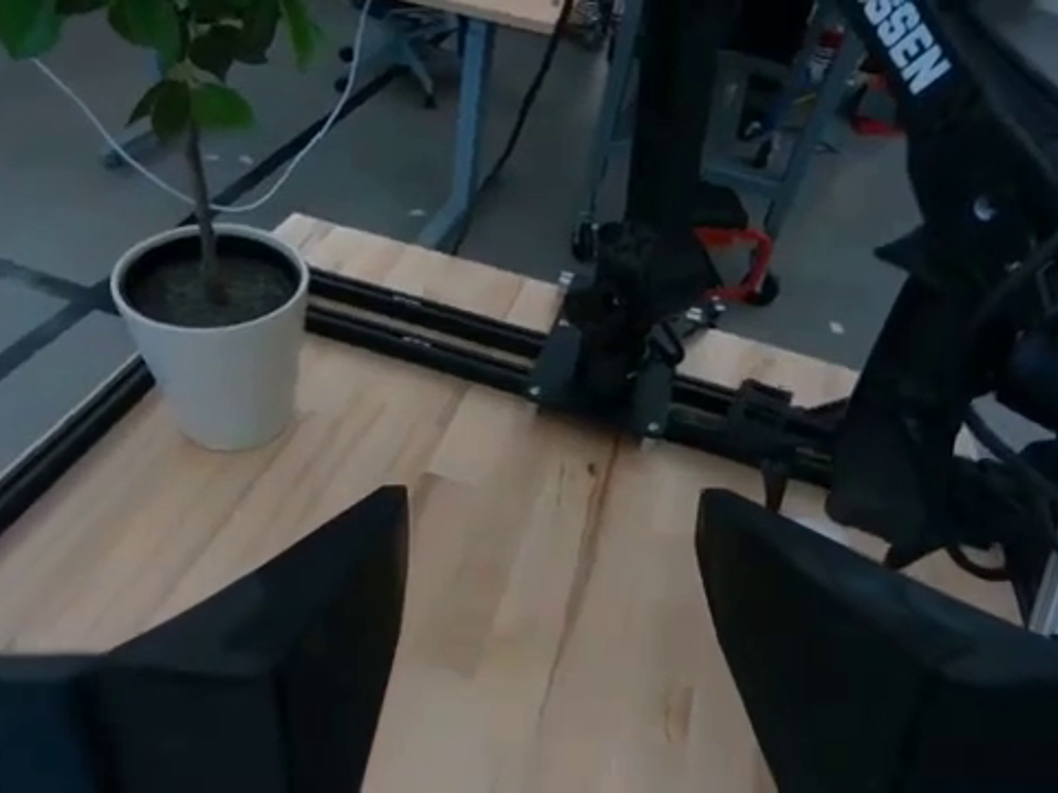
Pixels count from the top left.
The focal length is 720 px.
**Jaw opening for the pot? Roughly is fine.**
0.12 m

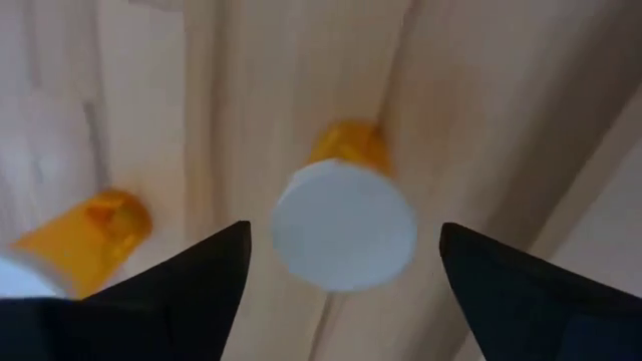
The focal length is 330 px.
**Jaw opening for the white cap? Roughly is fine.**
0.04 m

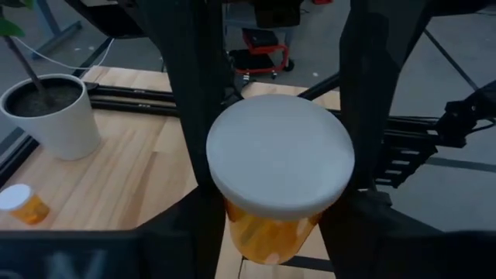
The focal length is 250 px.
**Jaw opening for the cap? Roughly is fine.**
0.04 m

